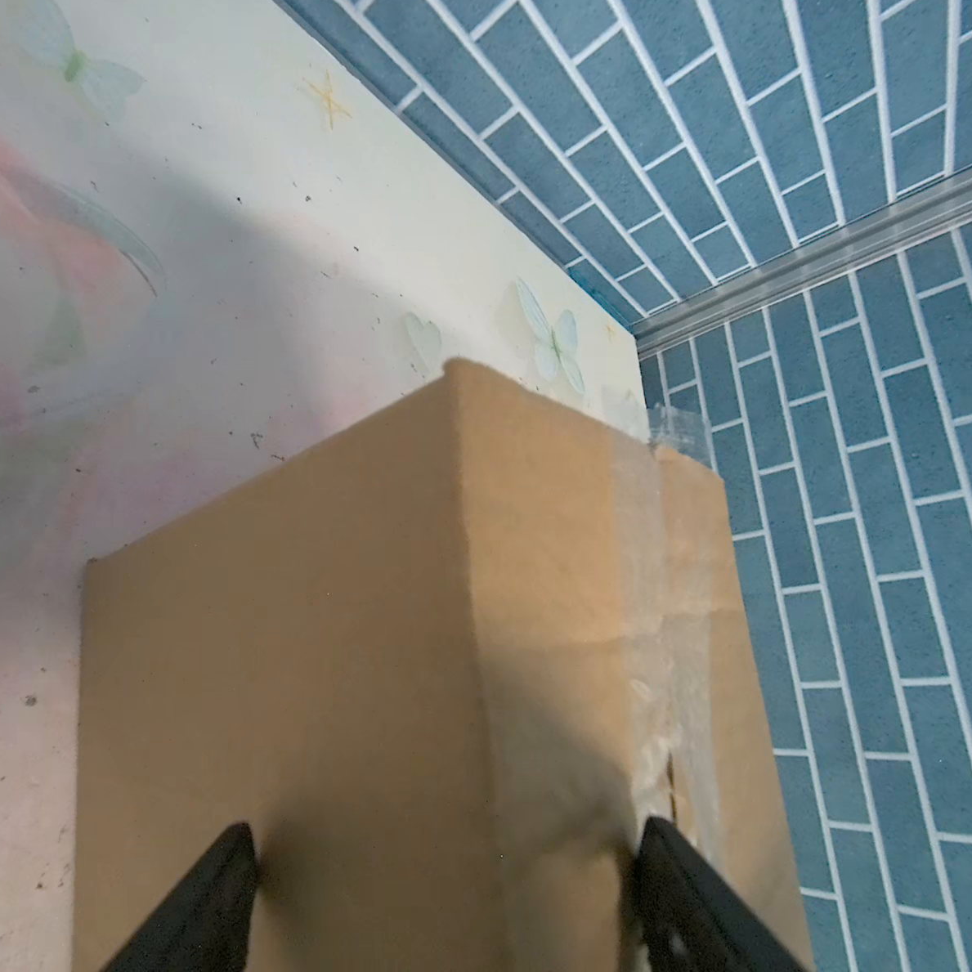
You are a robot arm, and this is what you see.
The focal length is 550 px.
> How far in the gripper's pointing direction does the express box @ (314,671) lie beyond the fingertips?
Something like 10 mm.
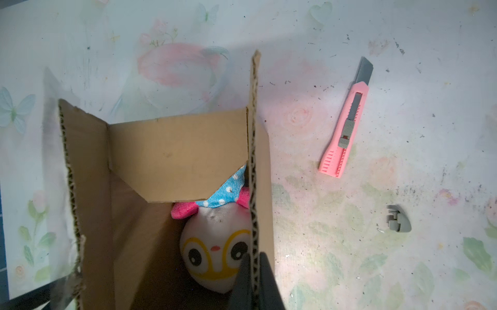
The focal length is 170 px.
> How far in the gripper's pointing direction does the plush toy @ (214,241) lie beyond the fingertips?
Something like 90 mm.
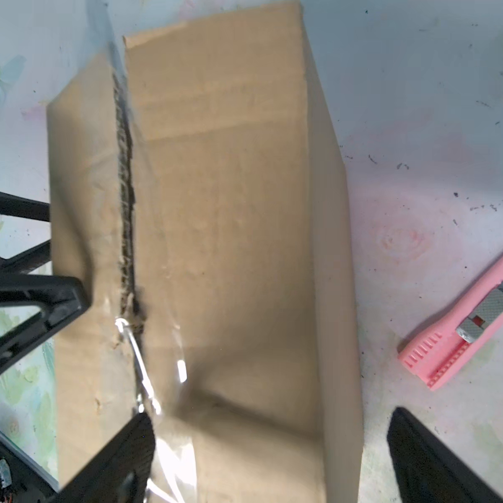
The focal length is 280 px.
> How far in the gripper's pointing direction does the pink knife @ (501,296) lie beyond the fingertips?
Something like 108 mm.
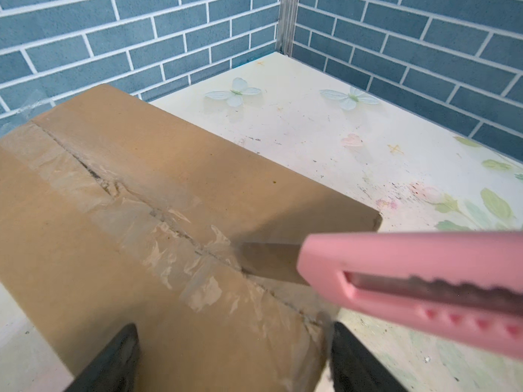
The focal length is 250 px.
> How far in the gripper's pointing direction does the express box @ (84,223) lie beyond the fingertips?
Something like 45 mm.
